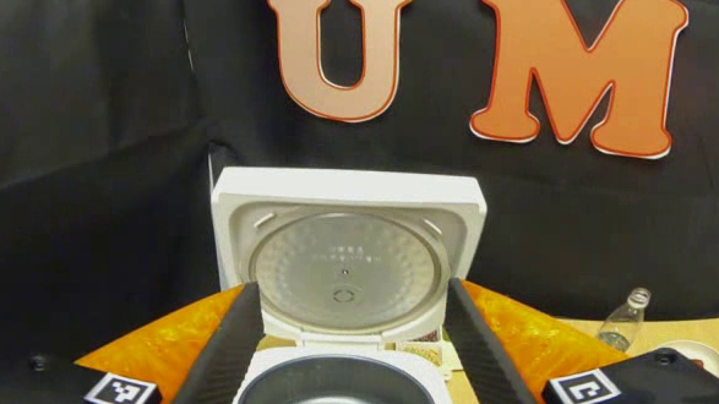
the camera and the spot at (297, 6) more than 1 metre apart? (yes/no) no
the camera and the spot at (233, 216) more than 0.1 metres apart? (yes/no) yes
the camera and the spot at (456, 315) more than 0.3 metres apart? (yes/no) no
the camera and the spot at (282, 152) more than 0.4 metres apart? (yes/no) yes
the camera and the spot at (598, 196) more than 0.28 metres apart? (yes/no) yes
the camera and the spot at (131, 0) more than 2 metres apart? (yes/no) no
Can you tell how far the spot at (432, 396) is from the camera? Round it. 0.38 metres
